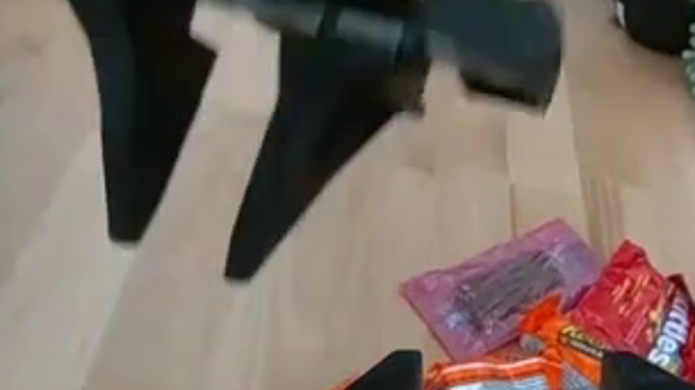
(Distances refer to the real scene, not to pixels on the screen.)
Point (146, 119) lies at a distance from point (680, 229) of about 33.5 centimeters.
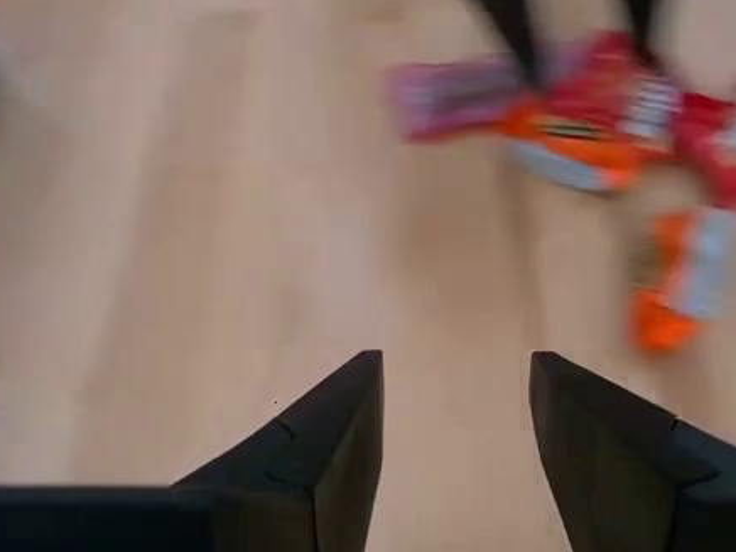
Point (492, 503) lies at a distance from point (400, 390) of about 5.6 centimeters.
